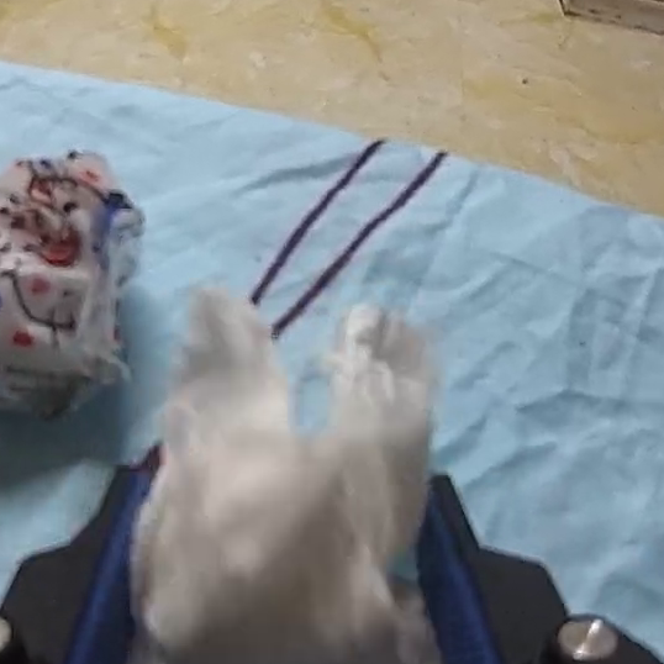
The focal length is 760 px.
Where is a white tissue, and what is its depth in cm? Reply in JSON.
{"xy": [278, 626], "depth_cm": 8.4}
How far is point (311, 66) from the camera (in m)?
1.542
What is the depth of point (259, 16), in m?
1.681
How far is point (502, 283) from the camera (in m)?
0.168
